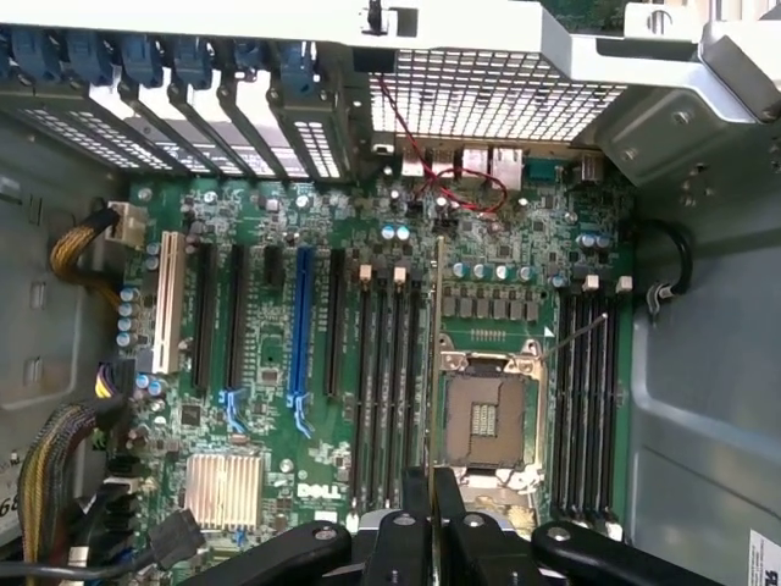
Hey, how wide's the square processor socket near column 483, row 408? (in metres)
For the square processor socket near column 483, row 408, the width is 0.048 m.
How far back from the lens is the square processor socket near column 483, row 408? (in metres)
Measured from the camera, the square processor socket near column 483, row 408 is 0.300 m away.
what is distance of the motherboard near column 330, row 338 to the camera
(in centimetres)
Seen from the camera, the motherboard near column 330, row 338 lies at a depth of 29.4 cm.
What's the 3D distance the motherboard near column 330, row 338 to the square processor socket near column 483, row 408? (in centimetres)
The real-world distance between the motherboard near column 330, row 338 and the square processor socket near column 483, row 408 is approximately 10.5 cm.
